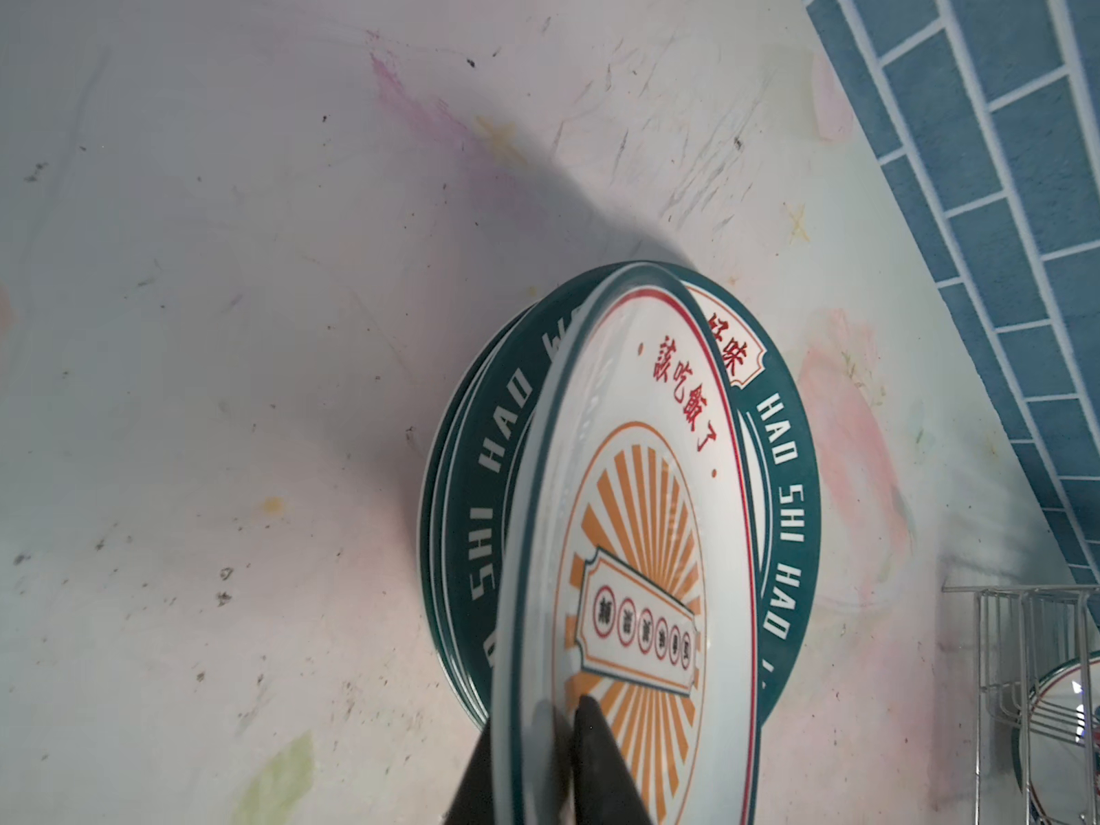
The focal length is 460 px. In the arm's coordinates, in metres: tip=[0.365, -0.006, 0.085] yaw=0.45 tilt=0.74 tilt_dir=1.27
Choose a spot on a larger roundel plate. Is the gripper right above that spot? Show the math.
Larger roundel plate: at (625, 606)
Going straight down, the gripper lands at: (467, 662)
Offset right in the image ≈ 0.031 m
Offset up in the image ≈ 0.015 m
Image right, in the arm's axes = (cos(yaw), sin(yaw)) = (cos(0.45), sin(0.45)) = (0.900, 0.435)
Image up, in the arm's axes = (-sin(yaw), cos(yaw)) = (-0.435, 0.900)
Move = offset right * image right + offset up * image up = 0.031 * (0.900, 0.435) + 0.015 * (-0.435, 0.900) = (0.021, 0.027) m
Target = tip + move = (0.365, -0.006) + (0.021, 0.027) = (0.386, 0.021) m
Length of the move = sqrt(0.021^2 + 0.027^2) = 0.034 m
Lined up (within 0.02 m)? 0.034 >= 0.02, so no
